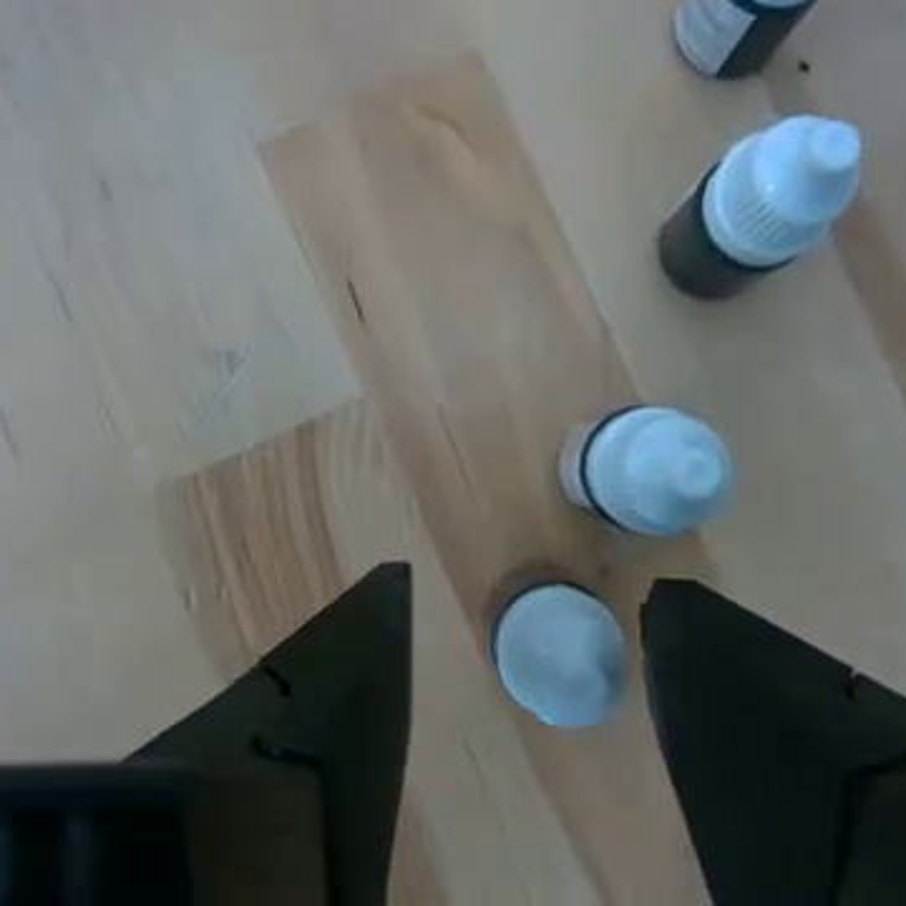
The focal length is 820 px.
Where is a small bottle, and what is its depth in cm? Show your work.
Position in the image: (766, 202)
Edge pixels: (731, 149), (794, 258)
Size in the image = √((794 − 731)² + (258 − 149)²) = 126 px
True size ≈ 1.7 cm
Depth = focal length × true size ÷ size in the image = 820 × 1.7 ÷ 126 = 11.1 cm
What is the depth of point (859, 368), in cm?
14.5
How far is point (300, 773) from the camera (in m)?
0.06
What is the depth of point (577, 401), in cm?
14.3
